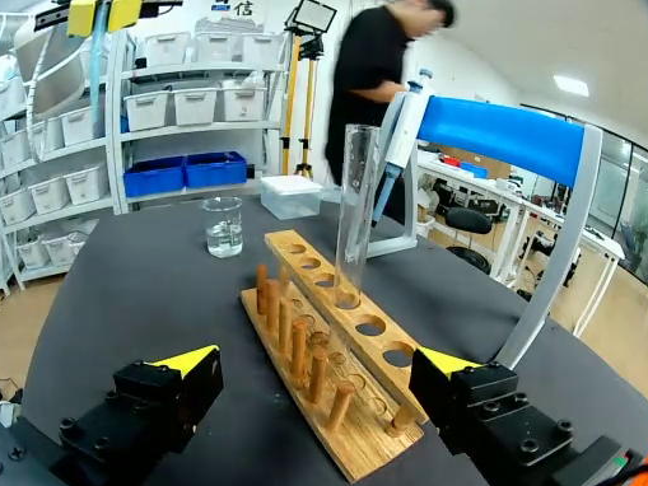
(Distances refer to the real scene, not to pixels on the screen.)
how far away is the spot at (x=260, y=106) from the spot at (x=386, y=354)
1.732m
Need depth of the white tip box at (x=290, y=195) from the camera.
0.546m
Tell me how far into the scene the spot at (x=386, y=354) sits, measured from the camera.
0.256m
